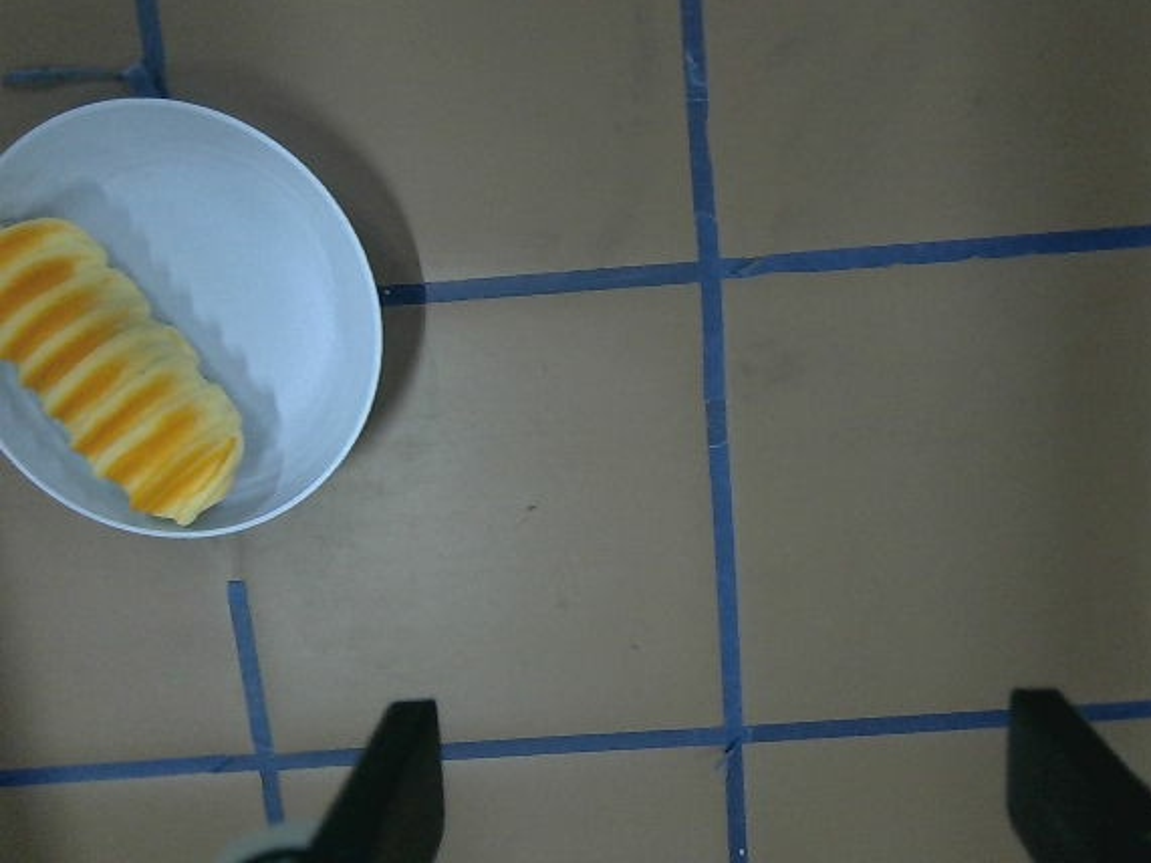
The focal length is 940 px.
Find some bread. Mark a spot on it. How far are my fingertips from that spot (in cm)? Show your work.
Where the fingertips would meet: pixel (718, 716), depth ≈ 16.0 cm
Bread: pixel (113, 374), depth ≈ 41.3 cm
Forward = object depth - fingertip depth = 41.3 - 16.0 = 25.3 cm
Right of the fingertips ≈ -24.8 cm
Down from the fingertips ≈ -6.0 cm
Straight-line distance = sqrt(forward^2 + right^2 + down^2) = sqrt(25.3^2 + (-24.8)^2 + (-6.0)^2) = 35.9 cm
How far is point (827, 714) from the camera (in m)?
0.482
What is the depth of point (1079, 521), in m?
0.459
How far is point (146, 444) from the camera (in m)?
0.416
